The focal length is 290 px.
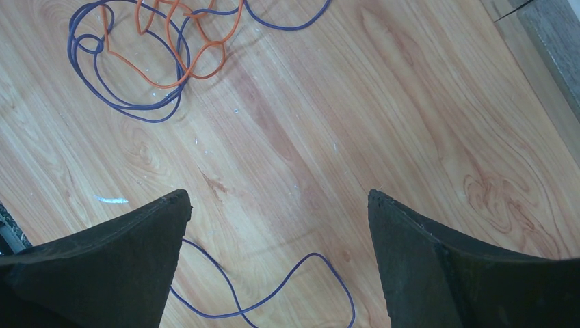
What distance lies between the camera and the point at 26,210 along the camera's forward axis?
0.274 meters

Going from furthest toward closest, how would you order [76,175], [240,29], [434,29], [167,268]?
[76,175] → [240,29] → [434,29] → [167,268]

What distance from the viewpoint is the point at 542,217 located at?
0.601ft

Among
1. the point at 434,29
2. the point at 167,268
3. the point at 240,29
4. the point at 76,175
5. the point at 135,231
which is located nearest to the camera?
the point at 135,231

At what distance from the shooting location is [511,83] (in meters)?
0.172

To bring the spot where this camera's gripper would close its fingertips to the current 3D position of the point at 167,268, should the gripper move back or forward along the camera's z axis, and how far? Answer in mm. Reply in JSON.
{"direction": "back", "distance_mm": 26}

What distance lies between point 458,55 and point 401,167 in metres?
0.075

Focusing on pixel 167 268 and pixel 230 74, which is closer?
pixel 167 268

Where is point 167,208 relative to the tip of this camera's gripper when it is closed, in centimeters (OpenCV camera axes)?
(-4.4, 0.1, -2.6)

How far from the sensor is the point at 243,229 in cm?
23.0

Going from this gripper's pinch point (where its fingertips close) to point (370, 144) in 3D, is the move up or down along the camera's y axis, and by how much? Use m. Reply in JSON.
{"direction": "up", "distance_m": 0.030}

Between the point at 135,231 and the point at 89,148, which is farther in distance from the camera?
the point at 89,148

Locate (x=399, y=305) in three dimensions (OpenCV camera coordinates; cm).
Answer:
(4.0, 5.1, 10.3)

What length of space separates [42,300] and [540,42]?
0.710 feet

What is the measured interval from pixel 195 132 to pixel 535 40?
0.212 meters

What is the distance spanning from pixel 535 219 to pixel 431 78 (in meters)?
0.112

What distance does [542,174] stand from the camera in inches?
7.02

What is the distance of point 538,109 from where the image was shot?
0.172 m

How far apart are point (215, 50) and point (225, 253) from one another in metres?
0.156

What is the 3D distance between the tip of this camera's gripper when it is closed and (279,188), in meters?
0.068

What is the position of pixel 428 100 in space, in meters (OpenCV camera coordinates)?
(0.089, -0.039, 0.184)

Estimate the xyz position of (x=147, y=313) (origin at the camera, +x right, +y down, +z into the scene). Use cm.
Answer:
(-5.1, 5.5, 10.6)

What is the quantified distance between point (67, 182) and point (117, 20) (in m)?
0.147

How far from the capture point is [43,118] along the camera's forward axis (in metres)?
0.249

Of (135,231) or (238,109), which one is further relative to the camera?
(238,109)

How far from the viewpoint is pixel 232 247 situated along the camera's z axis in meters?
0.235

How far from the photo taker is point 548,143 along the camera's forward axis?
0.175 m
